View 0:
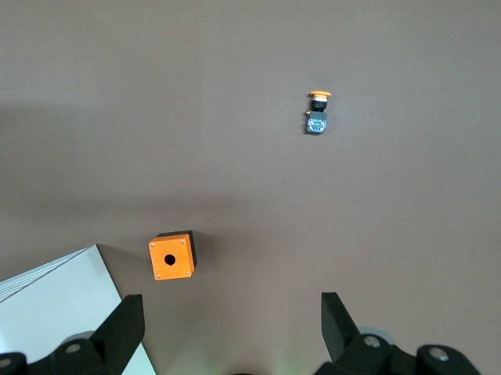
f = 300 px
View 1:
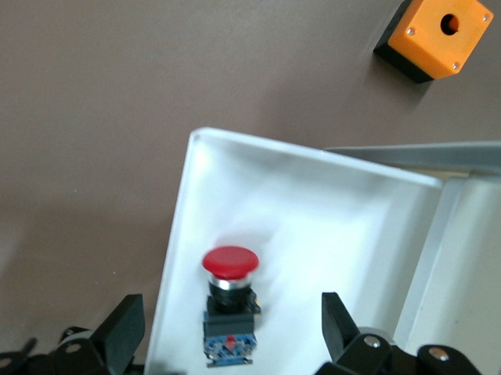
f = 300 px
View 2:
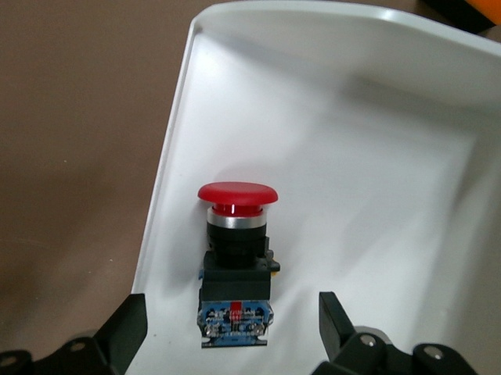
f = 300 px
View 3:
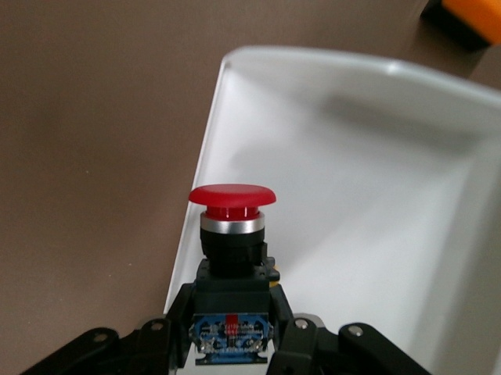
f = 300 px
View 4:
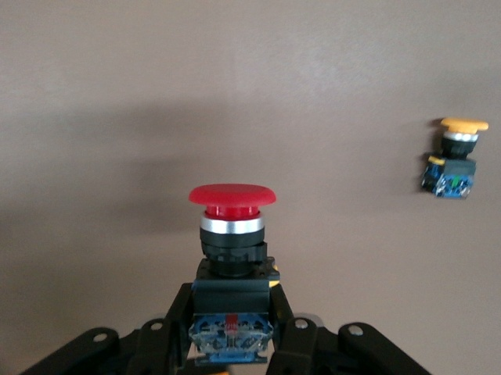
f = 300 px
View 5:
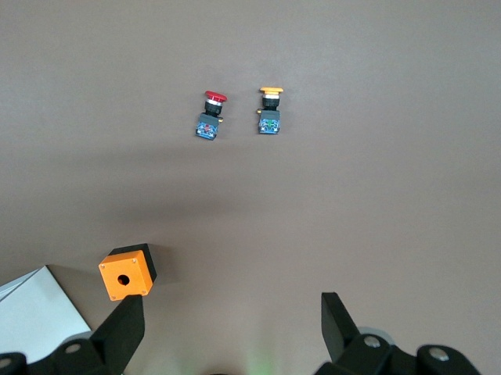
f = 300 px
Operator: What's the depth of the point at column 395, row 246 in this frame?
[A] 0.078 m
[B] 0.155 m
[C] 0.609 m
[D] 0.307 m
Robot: C
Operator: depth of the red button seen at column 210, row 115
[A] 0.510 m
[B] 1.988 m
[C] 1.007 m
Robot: A
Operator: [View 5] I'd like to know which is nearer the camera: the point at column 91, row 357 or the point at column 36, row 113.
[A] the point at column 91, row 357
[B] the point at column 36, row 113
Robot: A
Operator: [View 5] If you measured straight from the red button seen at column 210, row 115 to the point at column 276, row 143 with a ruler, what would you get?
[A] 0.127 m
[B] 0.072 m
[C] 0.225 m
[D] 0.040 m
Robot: A
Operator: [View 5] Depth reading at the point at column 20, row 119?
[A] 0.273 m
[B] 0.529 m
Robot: B
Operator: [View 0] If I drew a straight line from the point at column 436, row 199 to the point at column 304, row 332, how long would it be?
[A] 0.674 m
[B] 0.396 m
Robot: B
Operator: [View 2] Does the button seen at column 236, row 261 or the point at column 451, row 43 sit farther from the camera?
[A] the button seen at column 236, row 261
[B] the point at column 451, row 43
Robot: A
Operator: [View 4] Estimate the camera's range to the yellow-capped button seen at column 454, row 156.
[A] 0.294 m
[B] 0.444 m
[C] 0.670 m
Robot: A
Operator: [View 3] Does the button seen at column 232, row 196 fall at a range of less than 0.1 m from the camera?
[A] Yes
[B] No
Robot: B
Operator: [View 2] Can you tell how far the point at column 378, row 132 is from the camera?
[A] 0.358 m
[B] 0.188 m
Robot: B
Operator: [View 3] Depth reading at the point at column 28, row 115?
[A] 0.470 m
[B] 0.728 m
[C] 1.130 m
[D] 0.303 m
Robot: D
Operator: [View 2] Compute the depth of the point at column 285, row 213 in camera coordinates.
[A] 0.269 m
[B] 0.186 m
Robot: B
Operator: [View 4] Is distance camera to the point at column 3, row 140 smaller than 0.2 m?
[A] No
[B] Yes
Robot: A
